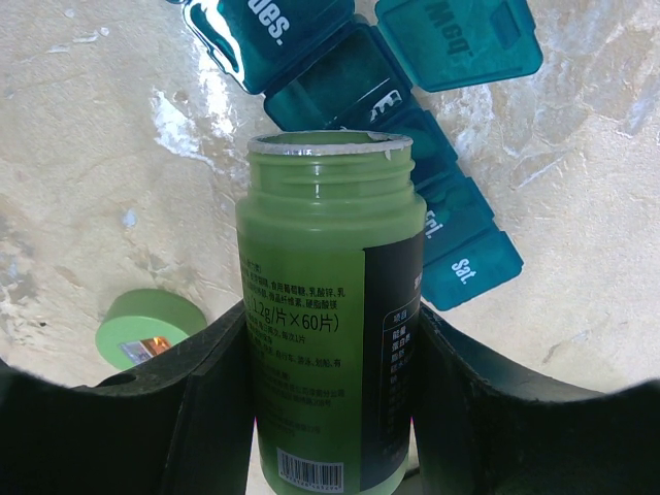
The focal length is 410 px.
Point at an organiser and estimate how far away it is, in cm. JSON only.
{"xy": [328, 71], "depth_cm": 11.7}
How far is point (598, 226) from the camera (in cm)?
17.7
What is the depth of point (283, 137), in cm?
10.5
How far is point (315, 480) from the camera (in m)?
0.107
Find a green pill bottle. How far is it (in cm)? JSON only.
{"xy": [331, 213], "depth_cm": 8.5}
